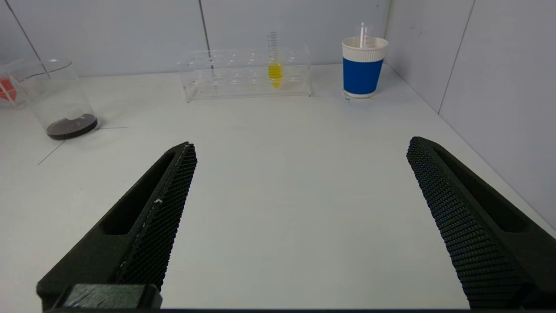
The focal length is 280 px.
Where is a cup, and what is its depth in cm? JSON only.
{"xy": [363, 57], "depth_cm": 45.9}
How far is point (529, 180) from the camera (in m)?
0.294
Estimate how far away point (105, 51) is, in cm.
64.6
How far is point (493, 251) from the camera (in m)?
0.069
